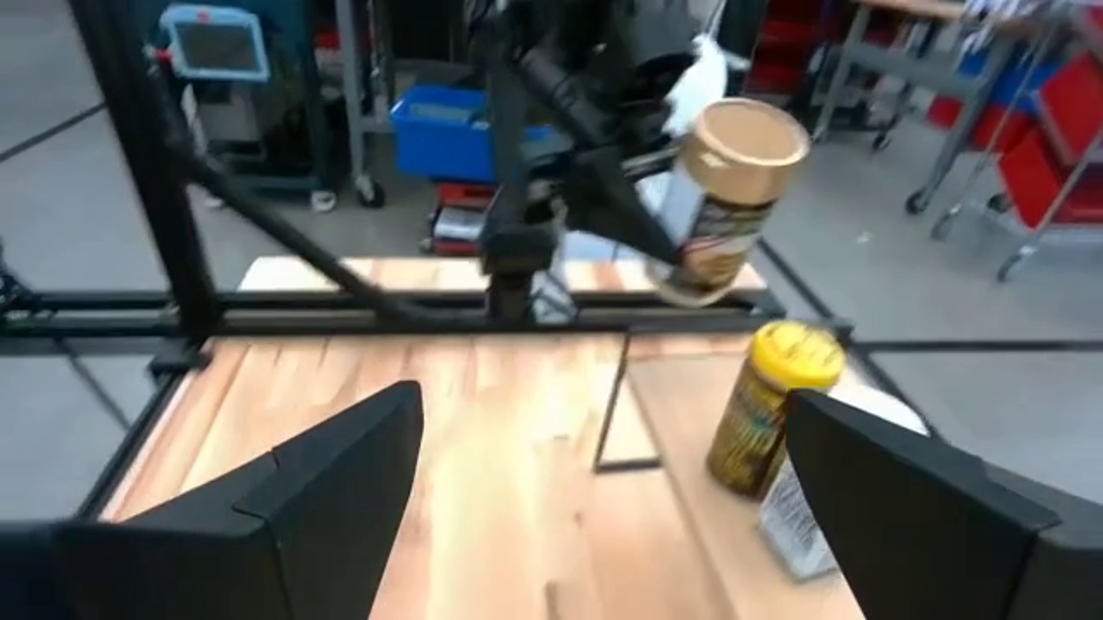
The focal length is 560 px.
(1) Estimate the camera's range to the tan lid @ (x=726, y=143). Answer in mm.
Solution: around 301 mm
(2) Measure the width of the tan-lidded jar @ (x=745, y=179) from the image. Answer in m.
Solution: around 0.056 m
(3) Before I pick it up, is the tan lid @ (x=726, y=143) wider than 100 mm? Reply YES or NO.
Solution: NO
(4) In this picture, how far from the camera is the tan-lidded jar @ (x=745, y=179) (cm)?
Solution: around 27.7 cm
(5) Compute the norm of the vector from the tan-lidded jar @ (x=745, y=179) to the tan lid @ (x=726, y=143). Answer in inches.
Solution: around 1.4 in
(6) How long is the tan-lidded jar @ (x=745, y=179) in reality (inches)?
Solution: around 4.8 in
